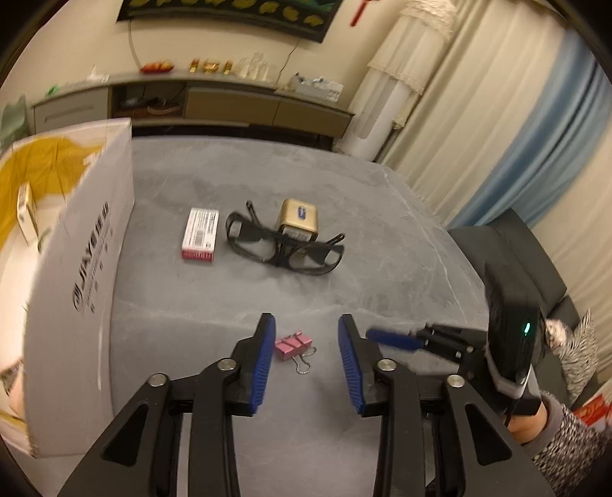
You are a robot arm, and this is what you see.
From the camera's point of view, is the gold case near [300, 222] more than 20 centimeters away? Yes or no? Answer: Yes.
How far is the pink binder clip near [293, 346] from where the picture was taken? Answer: Estimated at 21.0 centimeters.
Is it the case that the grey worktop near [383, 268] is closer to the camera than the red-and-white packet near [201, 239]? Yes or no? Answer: No.
